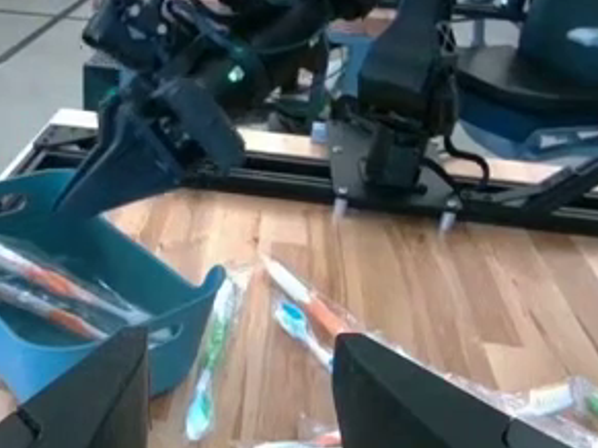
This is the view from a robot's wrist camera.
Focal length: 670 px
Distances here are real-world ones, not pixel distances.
### What is the direct line distance between the spot at pixel (64, 72) and the spot at pixel (72, 198)?
363.5 centimetres

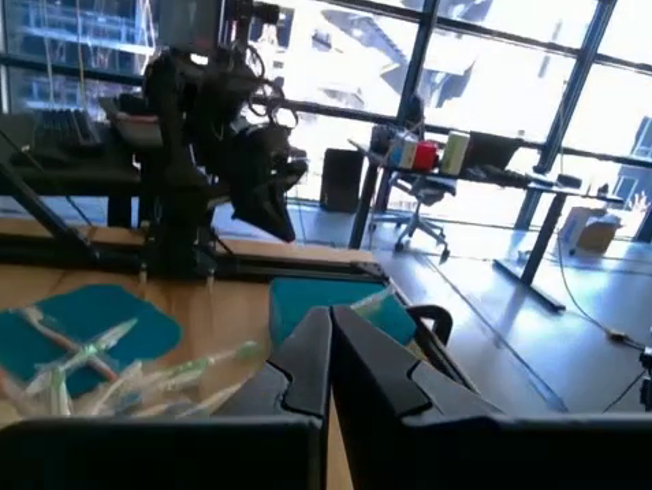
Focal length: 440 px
### What is the direct line distance between the spot at pixel (7, 422) and the spot at pixel (464, 307)?
275.5 centimetres

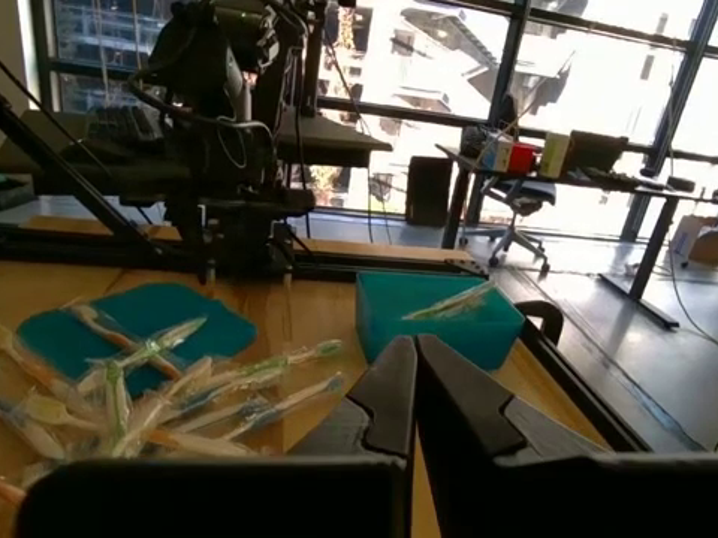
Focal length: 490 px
### What is the direct line distance between the spot at pixel (697, 441) and the spot at pixel (655, 443)?
19.1 centimetres

